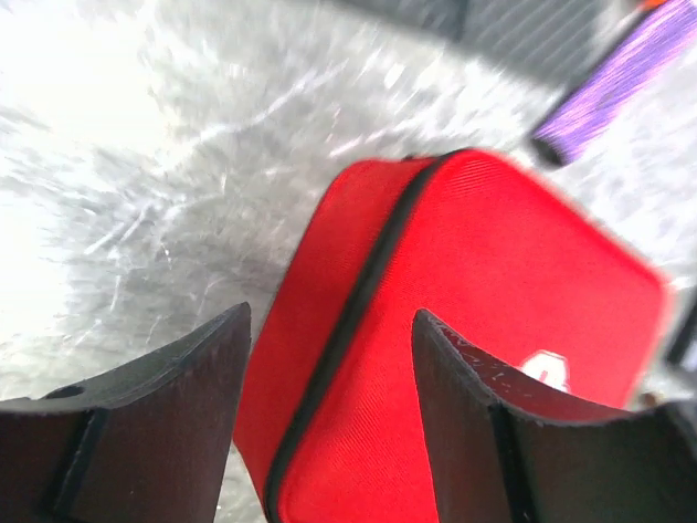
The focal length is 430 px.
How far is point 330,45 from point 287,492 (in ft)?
0.848

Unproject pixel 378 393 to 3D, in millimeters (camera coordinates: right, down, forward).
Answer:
(15, 66, 216)

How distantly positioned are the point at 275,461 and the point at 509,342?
14.5 cm

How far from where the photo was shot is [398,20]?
0.916ft

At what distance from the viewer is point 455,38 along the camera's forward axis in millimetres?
296

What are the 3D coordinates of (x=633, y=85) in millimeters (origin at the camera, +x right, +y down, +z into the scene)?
(241, -149, 363)

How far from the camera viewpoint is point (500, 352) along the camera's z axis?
0.248 m

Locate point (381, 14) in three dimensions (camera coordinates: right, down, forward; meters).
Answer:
(0.021, -0.157, 0.275)

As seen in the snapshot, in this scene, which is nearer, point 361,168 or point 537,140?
point 361,168

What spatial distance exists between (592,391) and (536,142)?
0.688 feet

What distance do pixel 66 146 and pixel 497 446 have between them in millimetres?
244

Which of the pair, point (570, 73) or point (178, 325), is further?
point (570, 73)

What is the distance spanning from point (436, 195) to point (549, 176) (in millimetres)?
230

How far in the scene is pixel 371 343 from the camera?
210 millimetres

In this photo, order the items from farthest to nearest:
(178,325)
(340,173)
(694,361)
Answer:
1. (694,361)
2. (340,173)
3. (178,325)

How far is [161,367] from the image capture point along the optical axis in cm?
9.0

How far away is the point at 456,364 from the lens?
0.093m

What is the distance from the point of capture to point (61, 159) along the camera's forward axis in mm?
219

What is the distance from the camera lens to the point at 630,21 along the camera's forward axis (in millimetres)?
375

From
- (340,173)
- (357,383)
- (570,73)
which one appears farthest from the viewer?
(570,73)

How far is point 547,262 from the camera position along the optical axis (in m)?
0.255

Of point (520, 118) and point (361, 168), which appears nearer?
point (361, 168)

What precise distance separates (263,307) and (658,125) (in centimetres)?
45.7
